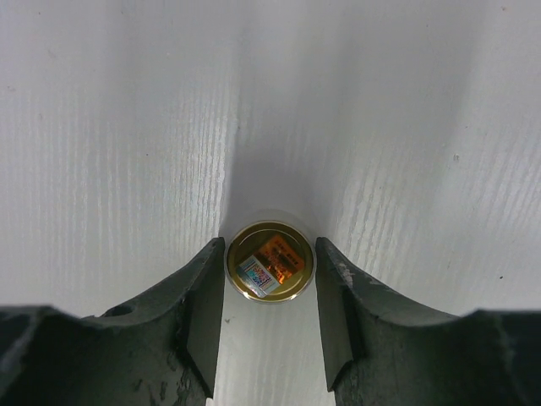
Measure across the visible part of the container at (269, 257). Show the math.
Physical span ~ 3.6 cm
Edge pixels: (270, 221), (270, 302)
Span in the image = 302 - 221 = 81 px
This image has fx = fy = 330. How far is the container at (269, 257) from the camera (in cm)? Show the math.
Depth = focal length * physical span / span in the image = 330 * 3.6 / 81 = 14.7 cm
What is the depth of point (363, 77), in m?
0.131
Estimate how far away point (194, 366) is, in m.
0.087
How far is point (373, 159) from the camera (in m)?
0.139
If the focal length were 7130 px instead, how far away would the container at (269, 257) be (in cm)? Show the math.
Depth = focal length * physical span / span in the image = 7130 * 3.6 / 81 = 316.9 cm
